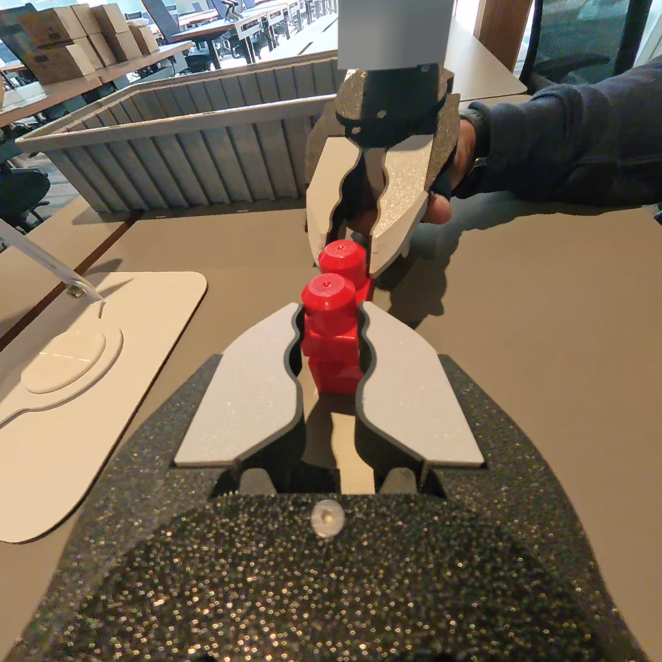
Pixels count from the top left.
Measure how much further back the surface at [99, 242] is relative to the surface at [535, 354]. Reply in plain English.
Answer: In this image, the surface at [99, 242] is behind the surface at [535, 354] by roughly 17.9 cm.
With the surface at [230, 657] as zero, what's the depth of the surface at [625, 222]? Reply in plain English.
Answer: How much farther the surface at [625, 222] is than the surface at [230, 657] from the camera: 21.7 cm.
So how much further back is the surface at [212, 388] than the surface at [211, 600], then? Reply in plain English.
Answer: Seen from the camera, the surface at [212, 388] lies further off than the surface at [211, 600] by about 4.4 cm.
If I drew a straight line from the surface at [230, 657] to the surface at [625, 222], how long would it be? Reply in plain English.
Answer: Going straight from the surface at [230, 657] to the surface at [625, 222] covers 38.2 cm.
